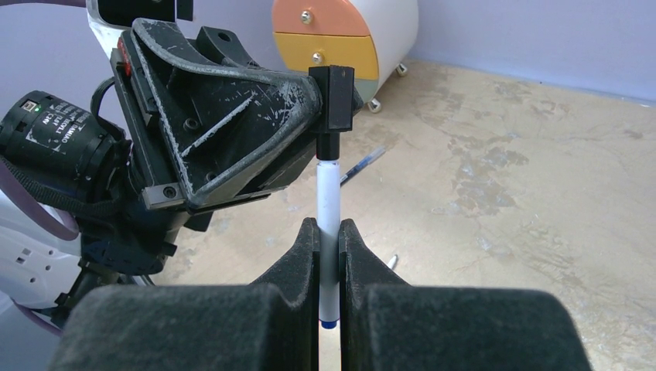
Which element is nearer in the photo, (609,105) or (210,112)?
(210,112)

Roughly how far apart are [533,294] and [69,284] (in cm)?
50.8

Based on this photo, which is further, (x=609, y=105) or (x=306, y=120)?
(x=609, y=105)

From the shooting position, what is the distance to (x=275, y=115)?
0.126 metres

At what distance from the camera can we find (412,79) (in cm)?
71.4

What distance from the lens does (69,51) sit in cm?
56.0

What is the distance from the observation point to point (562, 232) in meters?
0.427

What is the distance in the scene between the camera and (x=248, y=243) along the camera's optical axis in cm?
56.6

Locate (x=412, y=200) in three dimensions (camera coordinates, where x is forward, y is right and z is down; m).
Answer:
(0.524, 0.123, 0.016)

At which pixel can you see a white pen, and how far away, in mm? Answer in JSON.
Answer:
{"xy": [329, 189], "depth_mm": 121}

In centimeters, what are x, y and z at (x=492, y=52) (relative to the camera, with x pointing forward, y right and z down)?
(64.9, 31.0, -27.0)

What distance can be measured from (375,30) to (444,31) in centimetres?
23.4

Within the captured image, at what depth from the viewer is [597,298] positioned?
0.370 m

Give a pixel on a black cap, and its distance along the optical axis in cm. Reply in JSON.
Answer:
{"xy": [328, 147], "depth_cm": 11.9}

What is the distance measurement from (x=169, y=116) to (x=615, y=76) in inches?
26.67

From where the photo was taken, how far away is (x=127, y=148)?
22.5 cm

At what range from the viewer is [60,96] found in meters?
0.574

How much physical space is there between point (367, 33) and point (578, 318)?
1.562 ft
